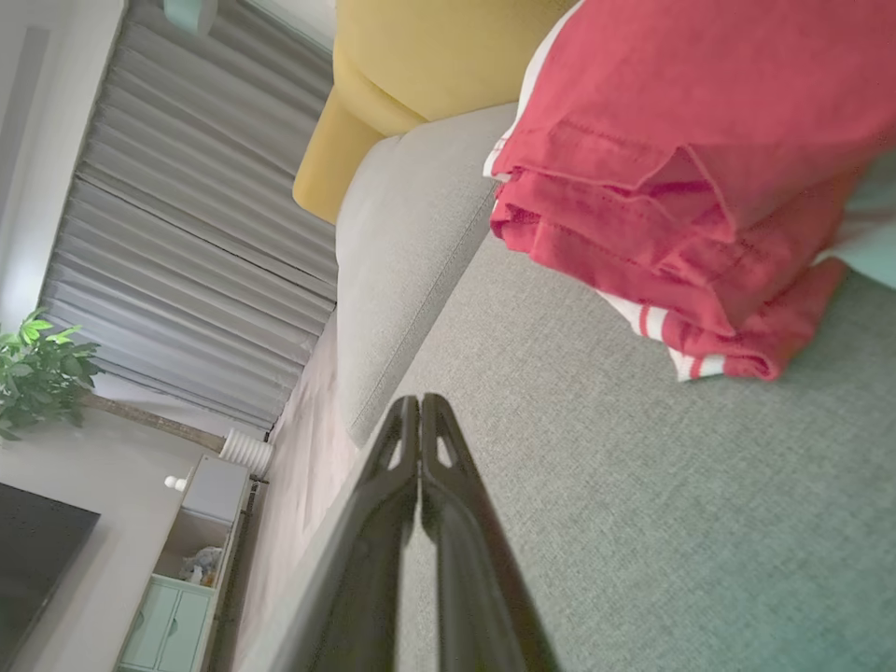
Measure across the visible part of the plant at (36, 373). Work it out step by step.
Physical size ≈ 78.4 cm
Endpoints: (12, 441), (54, 325)
Apparent size = sqrt((54 - 12)^2 + (441 - 325)^2) = 123 px
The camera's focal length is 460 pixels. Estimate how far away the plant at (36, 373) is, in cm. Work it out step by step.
Depth = focal length * physical size / apparent size = 460 * 78.4 / 123 = 293.2 cm
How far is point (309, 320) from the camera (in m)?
3.828
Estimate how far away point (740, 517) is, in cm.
12.6
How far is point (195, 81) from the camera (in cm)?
302.4
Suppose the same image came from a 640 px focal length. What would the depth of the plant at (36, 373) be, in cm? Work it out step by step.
Depth = focal length * physical size / apparent size = 640 * 78.4 / 123 = 407.9 cm
